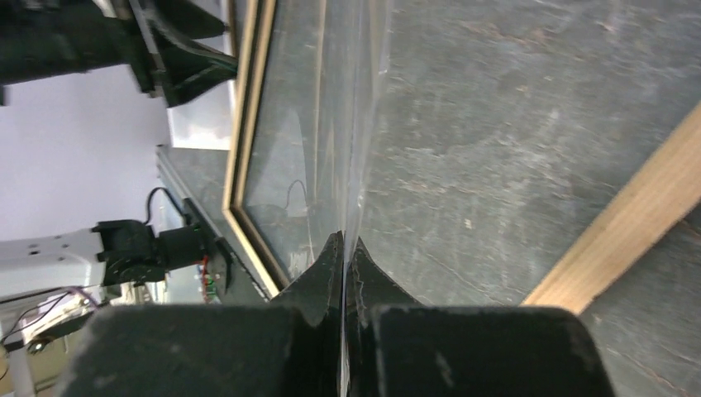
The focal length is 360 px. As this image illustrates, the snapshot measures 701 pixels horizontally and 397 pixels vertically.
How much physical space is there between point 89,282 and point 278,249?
0.28 m

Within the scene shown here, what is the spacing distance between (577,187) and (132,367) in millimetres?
173

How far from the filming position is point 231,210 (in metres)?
0.45

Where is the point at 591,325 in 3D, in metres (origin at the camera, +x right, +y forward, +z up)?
(0.109, 0.158, -0.056)

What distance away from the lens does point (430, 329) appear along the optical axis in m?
0.03

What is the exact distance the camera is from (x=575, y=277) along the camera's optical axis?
0.525ft

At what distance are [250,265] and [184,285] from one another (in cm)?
36.7

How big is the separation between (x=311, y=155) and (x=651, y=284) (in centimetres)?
23.9

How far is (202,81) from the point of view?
0.34 meters

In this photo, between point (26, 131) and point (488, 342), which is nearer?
point (488, 342)

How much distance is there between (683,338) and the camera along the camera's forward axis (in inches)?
5.31

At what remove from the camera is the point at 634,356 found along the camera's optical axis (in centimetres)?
14.8

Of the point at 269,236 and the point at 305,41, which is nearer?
the point at 305,41

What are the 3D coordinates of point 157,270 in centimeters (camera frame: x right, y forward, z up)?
(-27.5, 51.1, -10.2)

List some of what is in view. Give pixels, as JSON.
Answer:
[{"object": "clear sheet", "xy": [331, 124]}]

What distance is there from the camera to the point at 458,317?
0.03 metres

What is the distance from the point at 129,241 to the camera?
491 millimetres

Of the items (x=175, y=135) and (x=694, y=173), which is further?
(x=175, y=135)
